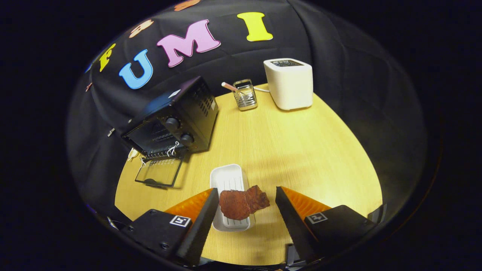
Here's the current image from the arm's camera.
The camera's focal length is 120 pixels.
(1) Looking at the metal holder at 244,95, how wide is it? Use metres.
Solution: 0.076
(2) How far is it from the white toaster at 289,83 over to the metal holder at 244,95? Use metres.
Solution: 0.175
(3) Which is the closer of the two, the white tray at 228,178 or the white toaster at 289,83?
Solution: white tray
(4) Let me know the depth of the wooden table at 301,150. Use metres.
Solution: 0.267
